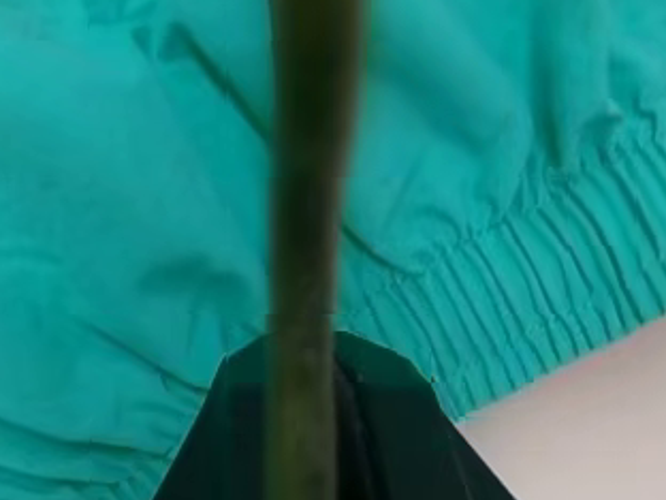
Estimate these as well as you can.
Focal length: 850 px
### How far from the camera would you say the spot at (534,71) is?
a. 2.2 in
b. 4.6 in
b

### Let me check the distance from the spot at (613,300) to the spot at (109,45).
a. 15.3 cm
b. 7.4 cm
b

